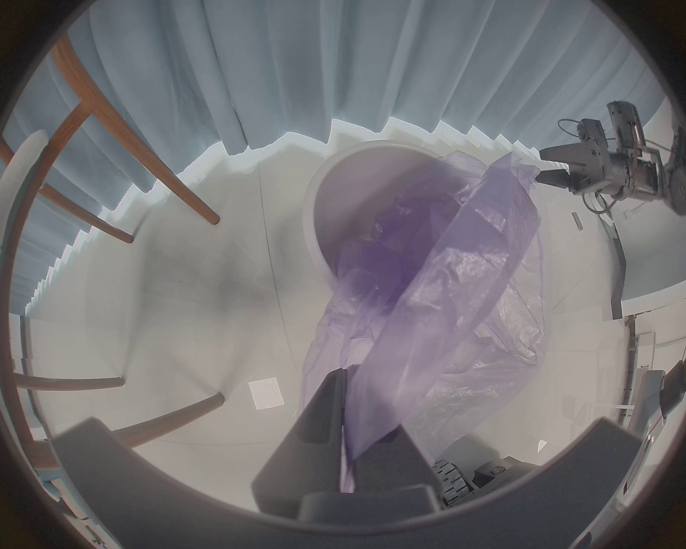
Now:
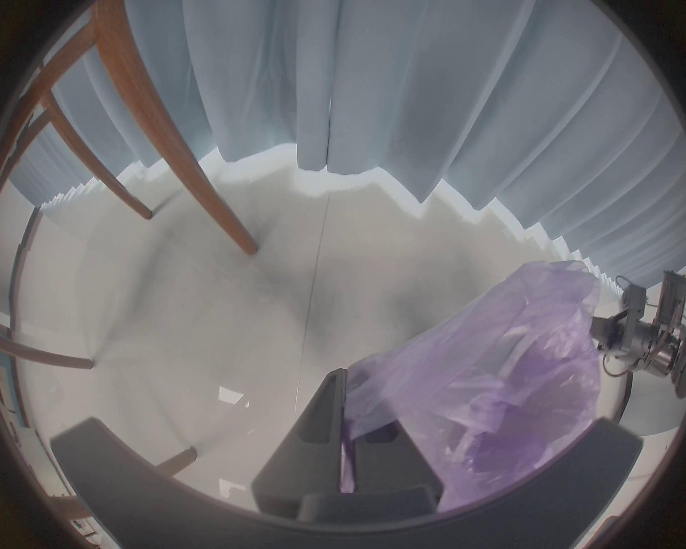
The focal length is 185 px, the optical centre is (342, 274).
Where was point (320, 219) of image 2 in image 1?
[257, 182]
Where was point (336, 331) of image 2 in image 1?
[291, 247]
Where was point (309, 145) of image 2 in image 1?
[230, 135]
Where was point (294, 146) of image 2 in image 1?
[220, 142]
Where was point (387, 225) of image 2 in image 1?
[307, 167]
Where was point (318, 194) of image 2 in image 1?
[250, 167]
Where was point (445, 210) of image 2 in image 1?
[351, 141]
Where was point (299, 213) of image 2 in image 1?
[241, 185]
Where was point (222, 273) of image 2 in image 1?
[201, 245]
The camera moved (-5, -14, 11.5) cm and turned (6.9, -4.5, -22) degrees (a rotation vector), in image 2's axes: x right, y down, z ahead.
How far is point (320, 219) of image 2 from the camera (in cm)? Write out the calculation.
Match in image 1: (257, 182)
Lens distortion: too large to triangulate
Estimated depth: about 36.7 cm
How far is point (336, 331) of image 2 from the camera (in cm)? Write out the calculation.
Match in image 1: (291, 247)
Lens distortion: small
With the camera's turn undone = (291, 247) rotated by (-6.9, 4.5, 22) degrees = (316, 255)
Shift in y = 255 - 331 = -76 px
Pixels from centre = 255 - 274 = -19 px
Depth = (focal length * move down - pixels from centre * move ahead) / shift = (185 * (-14) - (-19) * 11.5) / (-76) = (-2590 - (-218.5)) / (-76) = -2371.5 / (-76) = 31.2 cm
